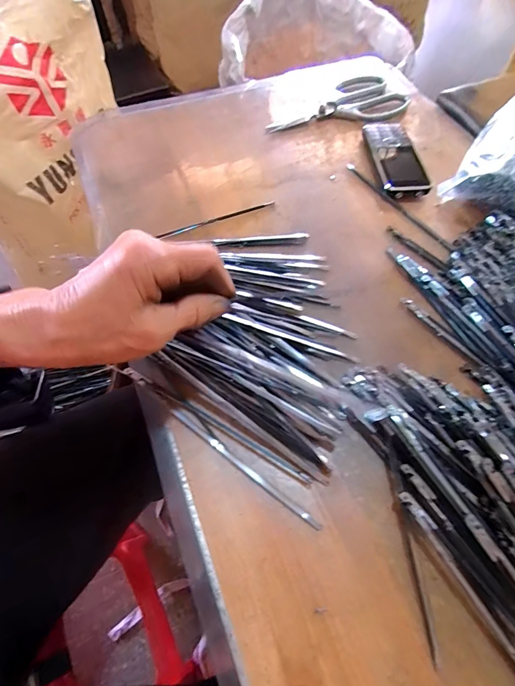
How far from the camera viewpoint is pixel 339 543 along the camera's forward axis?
0.246 meters

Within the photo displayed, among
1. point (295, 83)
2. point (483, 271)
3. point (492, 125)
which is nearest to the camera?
point (483, 271)

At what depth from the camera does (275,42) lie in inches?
31.91

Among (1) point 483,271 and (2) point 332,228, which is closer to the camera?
(1) point 483,271

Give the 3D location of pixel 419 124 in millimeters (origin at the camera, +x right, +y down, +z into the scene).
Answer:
(213, -287, 477)

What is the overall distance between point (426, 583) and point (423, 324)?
0.202 meters

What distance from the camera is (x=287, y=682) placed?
21.1cm

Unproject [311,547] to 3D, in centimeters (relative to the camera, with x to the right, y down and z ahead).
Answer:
(3.7, 13.8, 24.5)

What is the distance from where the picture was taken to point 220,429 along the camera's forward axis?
0.283 meters

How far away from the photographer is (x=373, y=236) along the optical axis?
38.6 centimetres

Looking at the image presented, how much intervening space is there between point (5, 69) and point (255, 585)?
766 millimetres

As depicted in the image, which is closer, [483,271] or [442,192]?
[483,271]

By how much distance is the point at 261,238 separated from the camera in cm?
38.0

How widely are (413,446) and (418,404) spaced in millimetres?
36

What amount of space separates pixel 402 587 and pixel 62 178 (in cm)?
82.5

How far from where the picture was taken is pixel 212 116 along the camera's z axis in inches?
18.96

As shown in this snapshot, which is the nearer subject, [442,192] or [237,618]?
[237,618]

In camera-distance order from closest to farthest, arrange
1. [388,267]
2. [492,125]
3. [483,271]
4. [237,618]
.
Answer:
[237,618]
[483,271]
[388,267]
[492,125]

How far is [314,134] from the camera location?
0.473 meters

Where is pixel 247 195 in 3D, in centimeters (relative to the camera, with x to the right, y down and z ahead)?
(-1.2, -16.8, 41.3)

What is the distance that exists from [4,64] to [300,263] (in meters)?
0.583

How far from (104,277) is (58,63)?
658 millimetres

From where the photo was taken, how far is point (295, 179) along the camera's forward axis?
43.4 centimetres
